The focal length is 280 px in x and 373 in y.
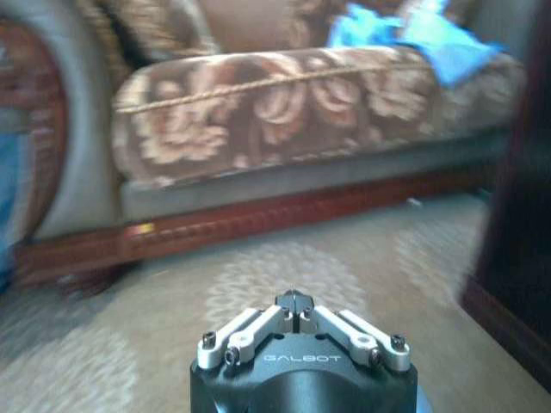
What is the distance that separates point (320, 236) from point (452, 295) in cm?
42.2

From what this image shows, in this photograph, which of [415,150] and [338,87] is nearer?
[338,87]

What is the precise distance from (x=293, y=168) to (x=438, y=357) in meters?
0.515

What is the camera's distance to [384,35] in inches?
47.26

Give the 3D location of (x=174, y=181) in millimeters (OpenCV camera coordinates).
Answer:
(-257, -51, 685)

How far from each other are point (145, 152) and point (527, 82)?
2.709 feet

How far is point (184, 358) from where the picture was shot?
638 mm

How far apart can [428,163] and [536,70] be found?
1.505 feet

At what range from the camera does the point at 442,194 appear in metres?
1.066

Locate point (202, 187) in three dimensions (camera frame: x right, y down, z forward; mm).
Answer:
(-211, -45, 772)

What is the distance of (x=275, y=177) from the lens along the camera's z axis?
2.726 ft

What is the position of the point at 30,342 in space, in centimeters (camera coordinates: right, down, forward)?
(-60.1, 24.2, 67.1)

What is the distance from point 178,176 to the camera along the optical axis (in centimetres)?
68.0

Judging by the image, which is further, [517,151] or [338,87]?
[338,87]

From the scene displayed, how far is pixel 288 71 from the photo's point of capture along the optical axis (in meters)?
0.722

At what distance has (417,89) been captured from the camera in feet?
2.723

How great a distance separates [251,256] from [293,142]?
332 millimetres

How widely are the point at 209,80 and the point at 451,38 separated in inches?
37.50

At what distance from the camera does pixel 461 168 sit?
108.0 centimetres

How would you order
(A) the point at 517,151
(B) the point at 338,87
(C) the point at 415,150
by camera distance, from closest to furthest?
(A) the point at 517,151 < (B) the point at 338,87 < (C) the point at 415,150

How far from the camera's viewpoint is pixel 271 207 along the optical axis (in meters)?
0.860

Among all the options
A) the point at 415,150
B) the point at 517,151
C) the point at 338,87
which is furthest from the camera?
the point at 415,150
